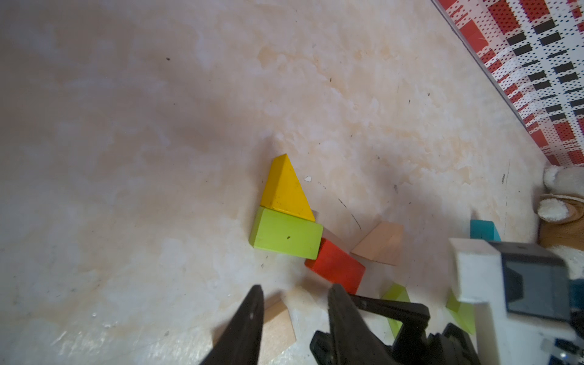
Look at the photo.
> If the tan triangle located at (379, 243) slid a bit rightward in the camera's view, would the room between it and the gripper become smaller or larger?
larger
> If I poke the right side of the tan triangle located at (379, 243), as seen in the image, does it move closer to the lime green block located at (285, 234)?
yes
